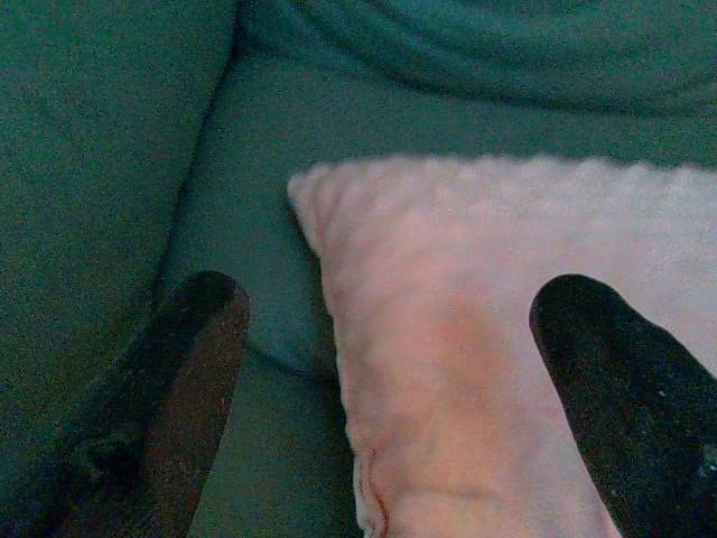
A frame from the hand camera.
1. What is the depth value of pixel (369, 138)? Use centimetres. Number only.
33.6
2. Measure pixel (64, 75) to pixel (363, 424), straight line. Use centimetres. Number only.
17.3
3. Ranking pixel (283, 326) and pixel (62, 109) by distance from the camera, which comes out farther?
pixel (283, 326)
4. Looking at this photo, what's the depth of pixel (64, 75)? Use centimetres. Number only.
16.7
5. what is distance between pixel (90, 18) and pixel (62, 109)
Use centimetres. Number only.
4.0
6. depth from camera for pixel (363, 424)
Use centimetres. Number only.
17.6
